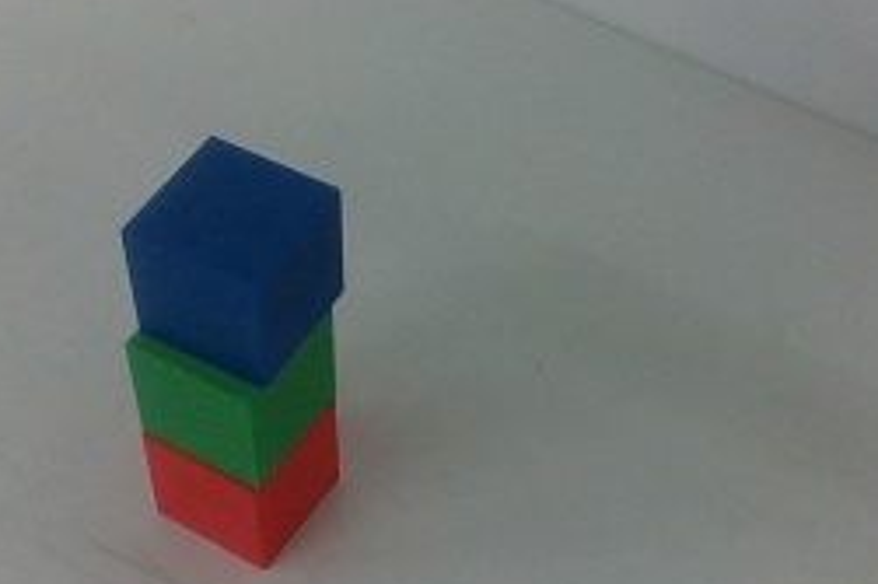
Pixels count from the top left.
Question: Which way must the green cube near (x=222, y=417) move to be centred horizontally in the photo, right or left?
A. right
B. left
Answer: A

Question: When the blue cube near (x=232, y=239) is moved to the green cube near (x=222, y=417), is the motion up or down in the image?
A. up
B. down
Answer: B

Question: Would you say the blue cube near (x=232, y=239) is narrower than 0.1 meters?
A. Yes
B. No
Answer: A

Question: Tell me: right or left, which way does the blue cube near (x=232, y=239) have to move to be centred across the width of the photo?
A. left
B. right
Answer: B

